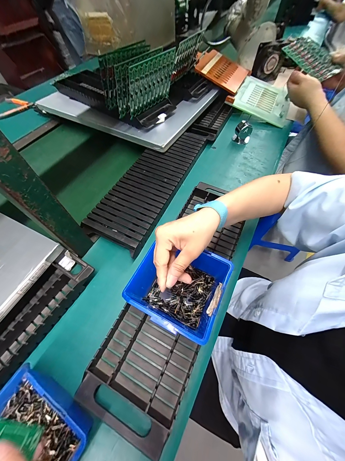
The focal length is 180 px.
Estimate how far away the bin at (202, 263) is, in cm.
27.8
